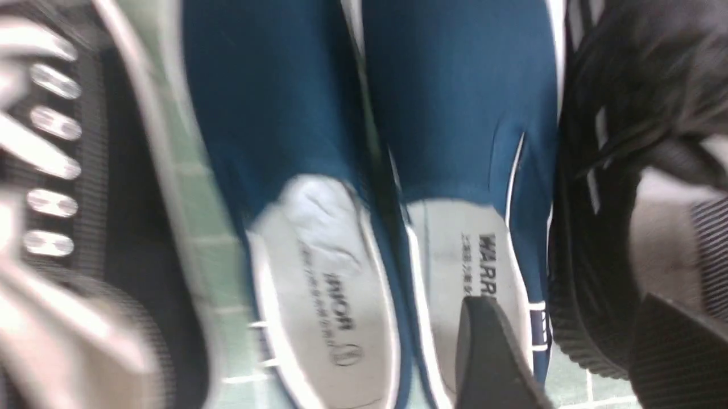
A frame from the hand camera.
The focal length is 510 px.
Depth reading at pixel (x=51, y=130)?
Around 9.0 inches.
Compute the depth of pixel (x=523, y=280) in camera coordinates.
Around 9.2 inches.
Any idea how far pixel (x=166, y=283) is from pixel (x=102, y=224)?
Around 1.6 inches.
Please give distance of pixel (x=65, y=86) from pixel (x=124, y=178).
Around 1.9 inches.
